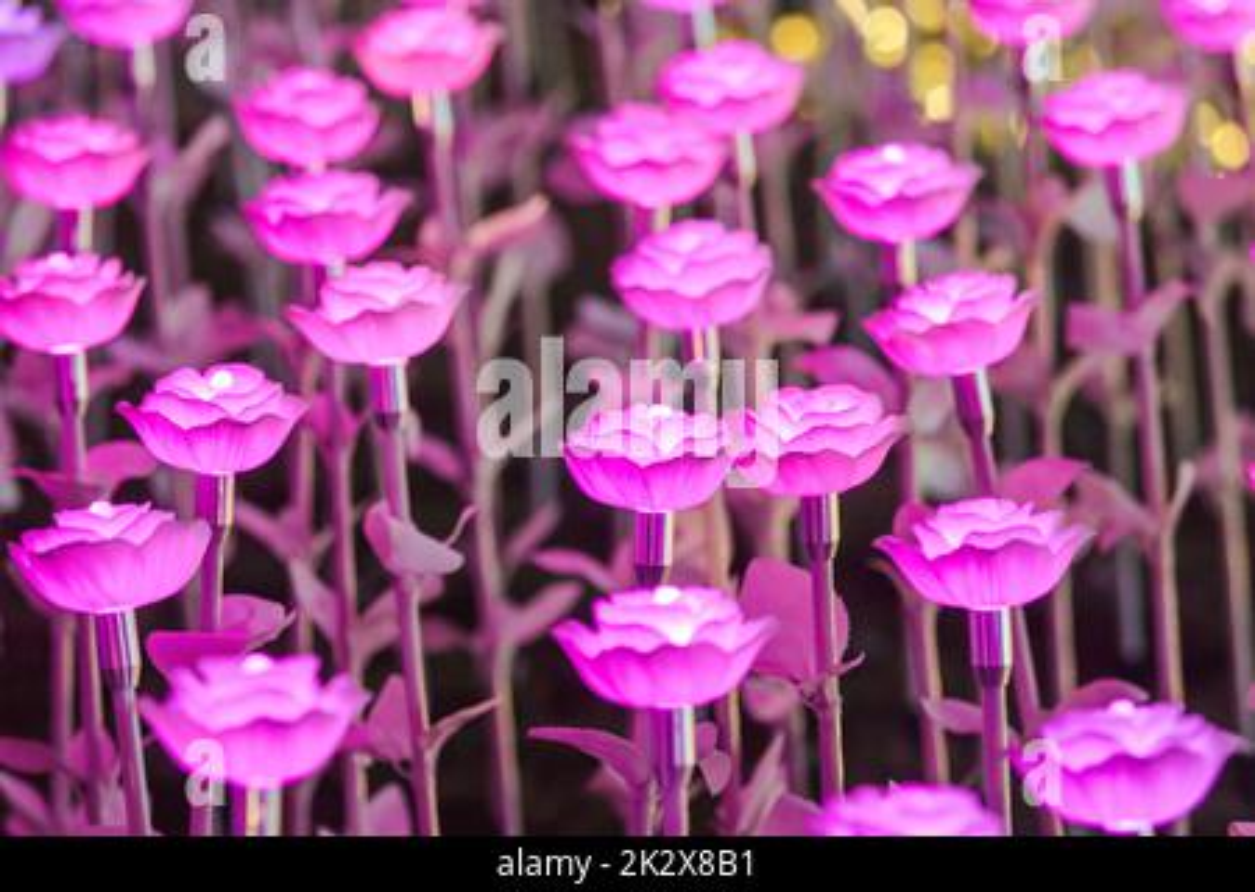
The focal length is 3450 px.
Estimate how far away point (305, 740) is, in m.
1.527
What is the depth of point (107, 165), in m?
1.951
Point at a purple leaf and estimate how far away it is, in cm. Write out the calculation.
Position in the image: (1125, 324)
Edge pixels: (1069, 341), (1189, 294)
Apparent size = √((1189 − 1069)² + (341 − 294)²) = 129 px
True size ≈ 7.5 cm
Depth = focal length × true size ÷ apparent size = 3450 × 7.5 ÷ 129 = 200.6 cm
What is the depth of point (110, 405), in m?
2.735
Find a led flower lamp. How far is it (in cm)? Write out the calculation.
Position in the image: (1122, 149)
Edge pixels: (1111, 76), (1178, 701)
Apparent size = √((1178 − 1111)² + (701 − 76)²) = 629 px
True size ≈ 35.4 cm
Depth = focal length × true size ÷ apparent size = 3450 × 35.4 ÷ 629 = 194.2 cm
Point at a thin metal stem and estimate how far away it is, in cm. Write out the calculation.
Position in the image: (1153, 444)
Edge pixels: (1125, 171), (1175, 701)
Apparent size = √((1175 − 1125)² + (701 − 171)²) = 532 px
True size ≈ 31.1 cm
Depth = focal length × true size ÷ apparent size = 3450 × 31.1 ÷ 532 = 201.7 cm
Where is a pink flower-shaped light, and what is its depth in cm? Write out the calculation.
Position in the image: (255, 717)
Edge pixels: (146, 720), (361, 709)
Apparent size = √((361 − 146)² + (720 − 709)²) = 215 px
True size ≈ 9.5 cm
Depth = focal length × true size ÷ apparent size = 3450 × 9.5 ÷ 215 = 152.4 cm
